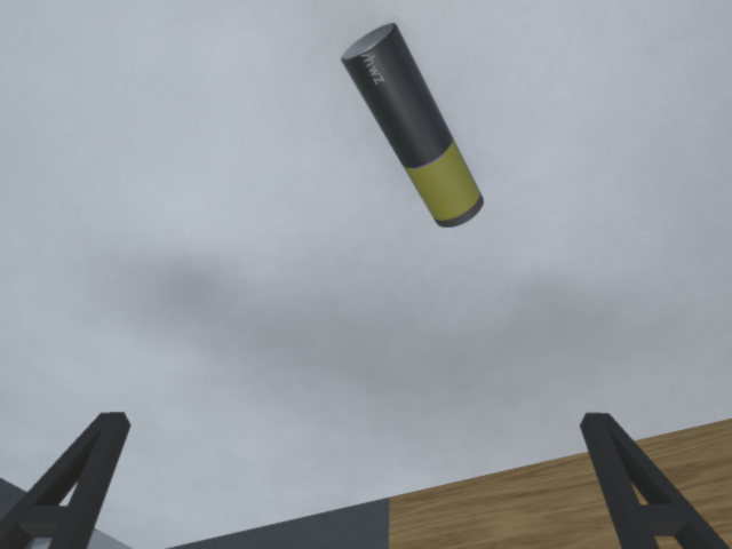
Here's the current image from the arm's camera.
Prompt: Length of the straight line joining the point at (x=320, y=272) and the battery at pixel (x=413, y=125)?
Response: 6.4 centimetres

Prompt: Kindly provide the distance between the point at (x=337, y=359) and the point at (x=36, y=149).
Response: 11.6 centimetres

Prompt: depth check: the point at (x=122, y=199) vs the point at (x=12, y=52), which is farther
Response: the point at (x=122, y=199)

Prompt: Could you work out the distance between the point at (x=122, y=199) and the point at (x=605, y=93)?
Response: 13.4 centimetres

